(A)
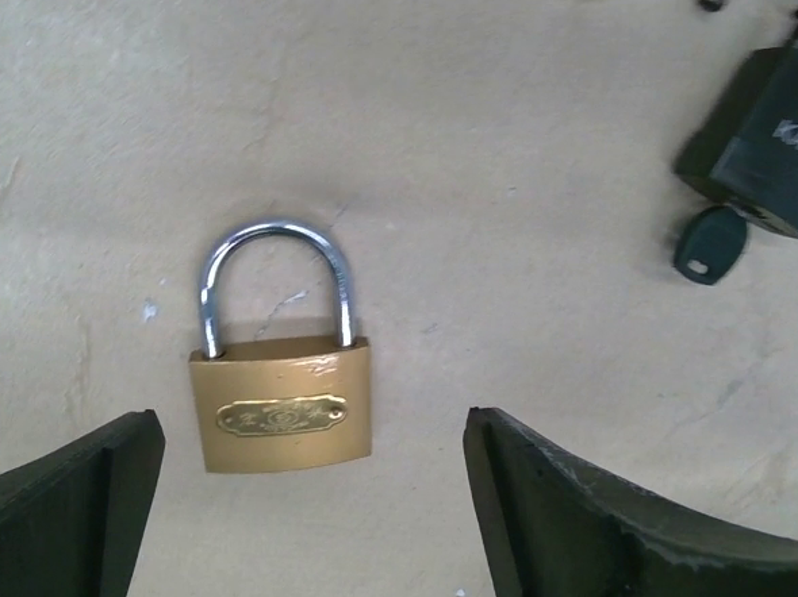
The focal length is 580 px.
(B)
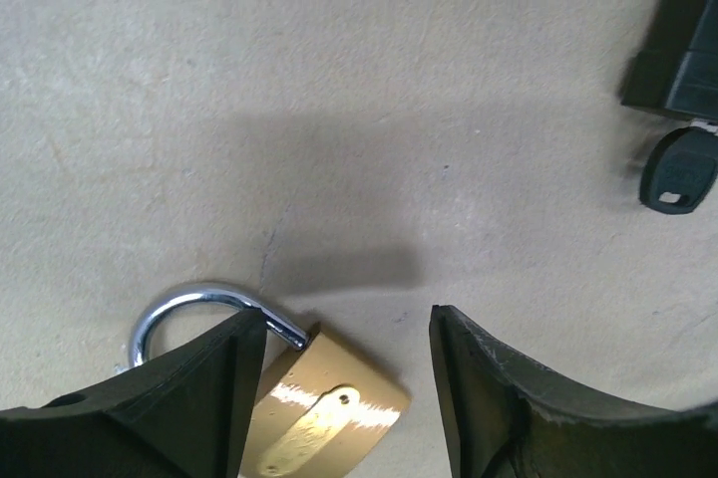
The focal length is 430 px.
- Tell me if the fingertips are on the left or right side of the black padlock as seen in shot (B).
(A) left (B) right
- (A)
